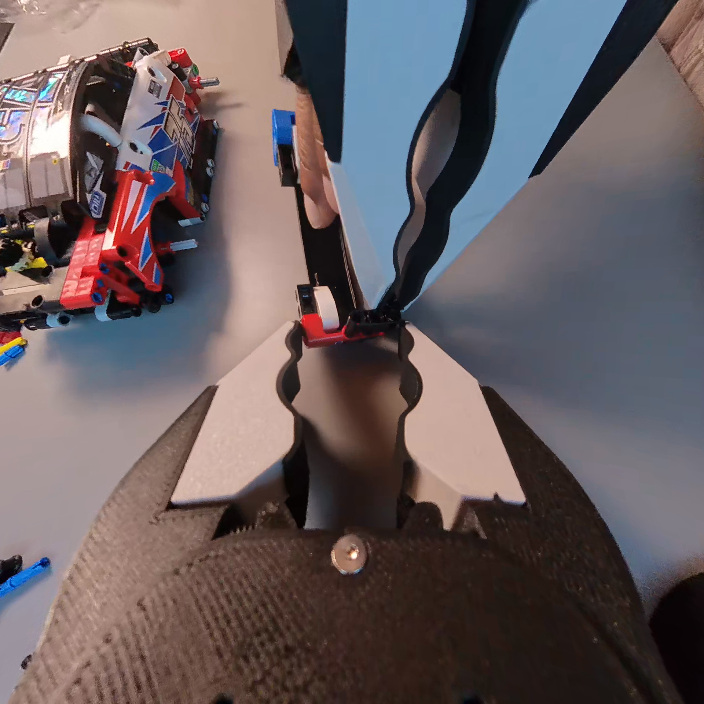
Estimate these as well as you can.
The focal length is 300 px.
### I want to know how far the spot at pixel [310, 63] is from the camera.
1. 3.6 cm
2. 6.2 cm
2

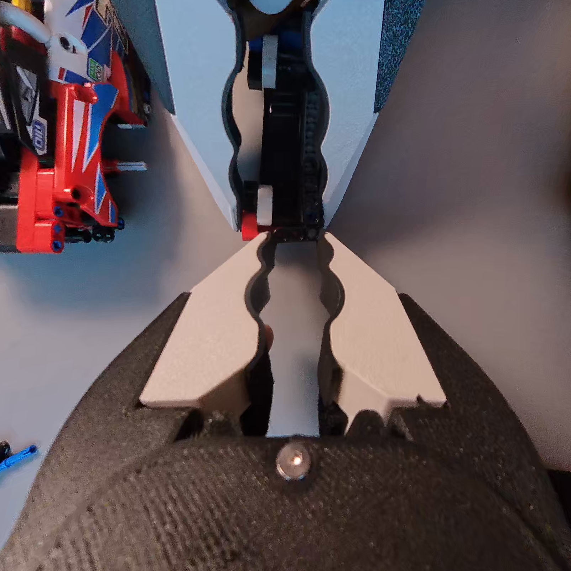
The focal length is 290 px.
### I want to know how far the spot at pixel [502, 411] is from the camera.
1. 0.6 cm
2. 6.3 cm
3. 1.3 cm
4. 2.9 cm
2

